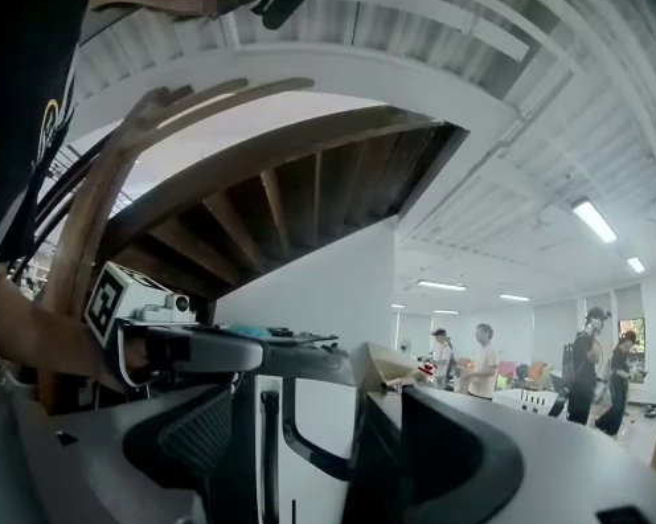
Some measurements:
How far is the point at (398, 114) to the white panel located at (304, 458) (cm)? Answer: ~158.4 cm
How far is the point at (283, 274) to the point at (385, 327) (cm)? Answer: ~117.8 cm
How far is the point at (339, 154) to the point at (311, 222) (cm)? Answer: ~57.8 cm
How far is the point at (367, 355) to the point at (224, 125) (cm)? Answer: ~202.4 cm
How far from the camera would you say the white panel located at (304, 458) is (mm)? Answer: 446 mm or so.
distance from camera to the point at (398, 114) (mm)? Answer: The depth is 957 mm.
